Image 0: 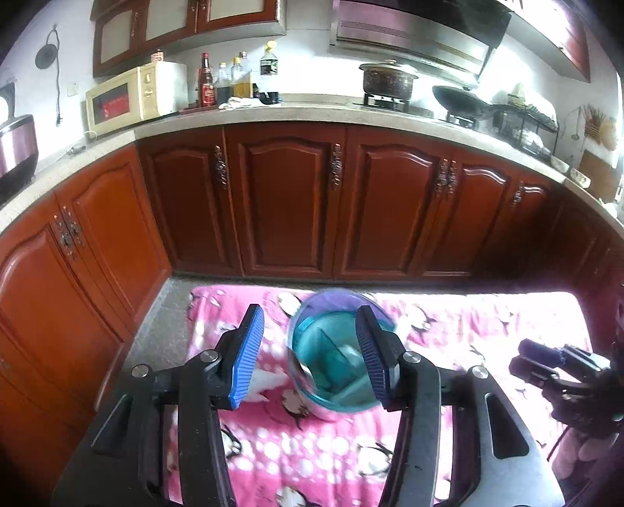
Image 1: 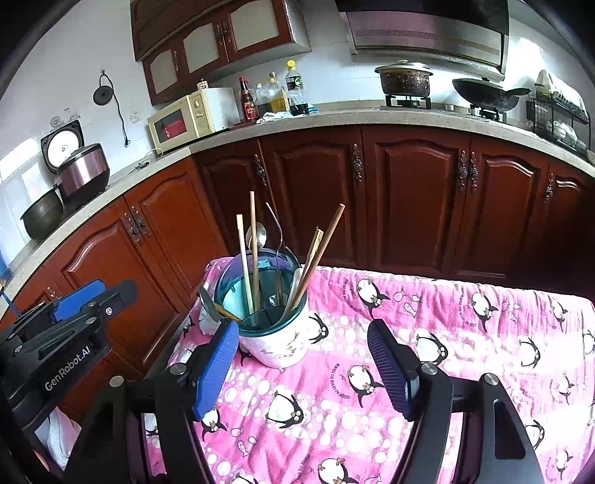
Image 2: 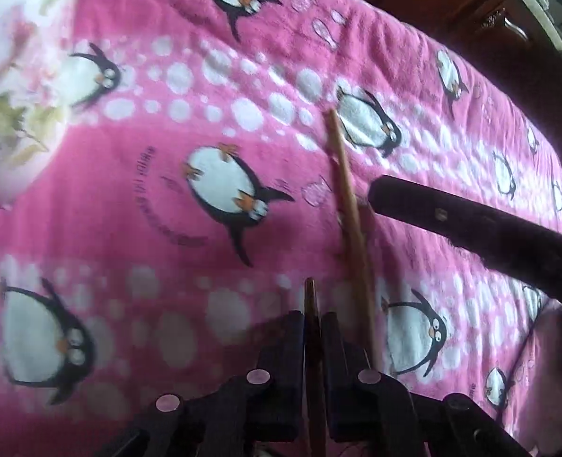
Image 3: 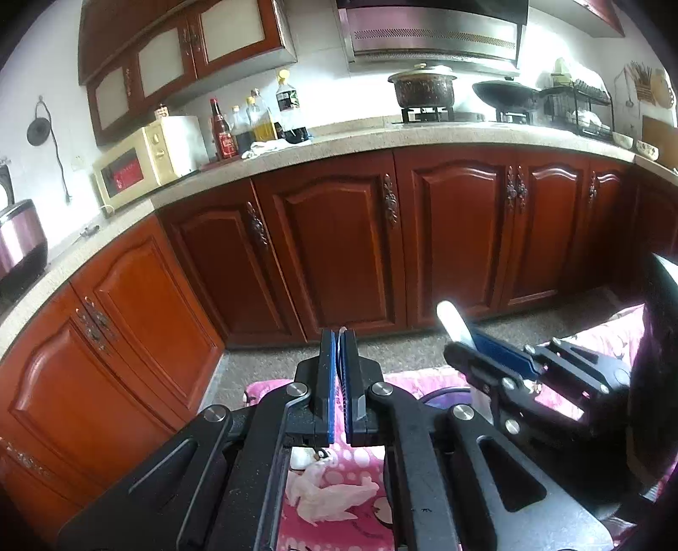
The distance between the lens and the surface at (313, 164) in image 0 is 30 in.
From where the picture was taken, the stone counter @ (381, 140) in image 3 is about 24 in away.
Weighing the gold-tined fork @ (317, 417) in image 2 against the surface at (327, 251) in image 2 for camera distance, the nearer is the gold-tined fork @ (317, 417) in image 2.
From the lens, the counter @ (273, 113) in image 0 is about 26 in away.
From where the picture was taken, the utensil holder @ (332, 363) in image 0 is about 10 in away.
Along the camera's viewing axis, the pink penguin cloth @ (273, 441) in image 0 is 9 in out.
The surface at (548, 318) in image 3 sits 36 in from the camera.
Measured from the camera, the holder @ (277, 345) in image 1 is 10 in away.
